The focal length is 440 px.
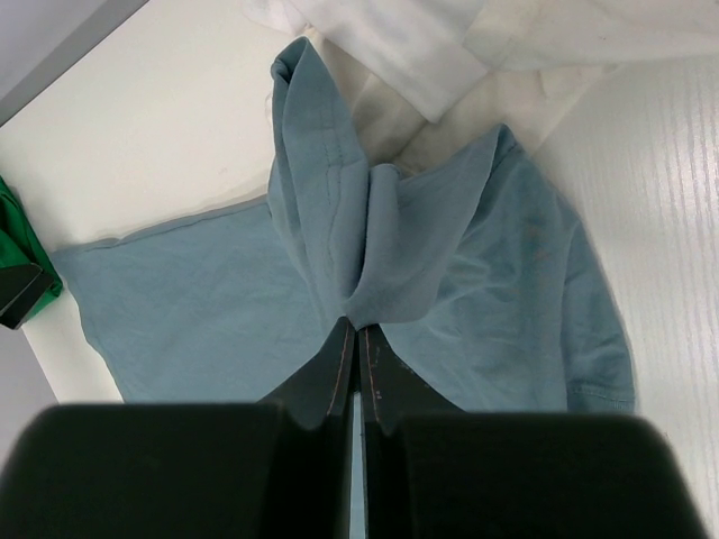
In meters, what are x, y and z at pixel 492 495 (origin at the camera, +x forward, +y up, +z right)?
(0.030, -0.015, 0.009)

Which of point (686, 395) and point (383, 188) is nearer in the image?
point (383, 188)

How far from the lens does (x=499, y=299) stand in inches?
10.36

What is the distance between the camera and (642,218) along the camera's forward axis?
220mm

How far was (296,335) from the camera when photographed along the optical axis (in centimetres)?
37.9

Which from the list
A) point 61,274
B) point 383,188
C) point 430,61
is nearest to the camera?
point 383,188

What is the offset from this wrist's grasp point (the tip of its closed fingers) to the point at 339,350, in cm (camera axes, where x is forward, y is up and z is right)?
(-4.1, -0.1, -0.4)

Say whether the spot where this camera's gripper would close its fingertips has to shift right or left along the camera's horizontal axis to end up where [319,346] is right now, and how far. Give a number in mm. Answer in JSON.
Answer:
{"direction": "left", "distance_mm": 33}

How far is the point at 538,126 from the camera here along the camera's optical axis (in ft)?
0.752

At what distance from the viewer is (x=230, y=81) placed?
324 mm

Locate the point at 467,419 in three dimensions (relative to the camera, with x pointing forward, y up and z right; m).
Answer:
(0.033, -0.011, 0.008)

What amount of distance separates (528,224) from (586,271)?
0.133ft

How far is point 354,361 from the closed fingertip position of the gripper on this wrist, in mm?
42

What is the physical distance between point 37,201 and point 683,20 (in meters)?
0.642

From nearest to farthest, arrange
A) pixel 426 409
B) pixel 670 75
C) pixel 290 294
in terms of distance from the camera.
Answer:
pixel 426 409, pixel 670 75, pixel 290 294

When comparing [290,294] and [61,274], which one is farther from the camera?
[61,274]

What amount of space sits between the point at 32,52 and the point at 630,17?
0.508 m

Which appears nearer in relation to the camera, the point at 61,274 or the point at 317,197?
the point at 317,197

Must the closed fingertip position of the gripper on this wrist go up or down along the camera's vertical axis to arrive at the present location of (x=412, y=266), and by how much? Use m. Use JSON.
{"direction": "up", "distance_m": 0.021}

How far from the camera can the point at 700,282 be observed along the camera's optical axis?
0.216 metres

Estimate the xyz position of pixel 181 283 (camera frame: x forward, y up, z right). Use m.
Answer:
(0.440, -0.008, -0.181)

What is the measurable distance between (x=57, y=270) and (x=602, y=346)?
24.65 inches

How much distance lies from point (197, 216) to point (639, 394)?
361mm

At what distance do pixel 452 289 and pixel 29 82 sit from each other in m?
0.498

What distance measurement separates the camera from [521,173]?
0.233 m

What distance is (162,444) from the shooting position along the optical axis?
32mm

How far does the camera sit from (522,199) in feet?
0.781
